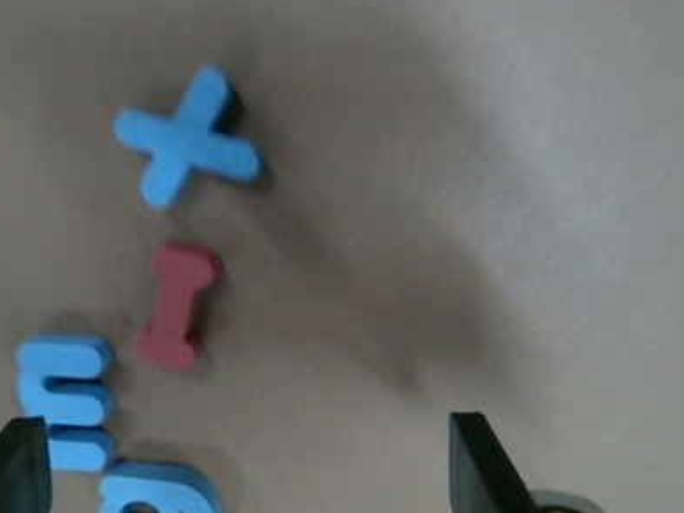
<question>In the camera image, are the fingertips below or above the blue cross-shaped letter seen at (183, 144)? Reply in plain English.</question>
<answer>The fingertips appear below the blue cross-shaped letter seen at (183, 144) in the camera image.</answer>
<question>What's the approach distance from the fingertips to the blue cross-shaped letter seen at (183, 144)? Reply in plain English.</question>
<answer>Counting only the direction the gripper points, the blue cross-shaped letter seen at (183, 144) is ahead of the jaw tips by 0.015 m.</answer>
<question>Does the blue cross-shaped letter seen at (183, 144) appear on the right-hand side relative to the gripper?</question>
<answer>No.</answer>
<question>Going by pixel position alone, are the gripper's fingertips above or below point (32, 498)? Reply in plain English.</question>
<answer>In the frame, the gripper's fingertips are above point (32, 498).</answer>
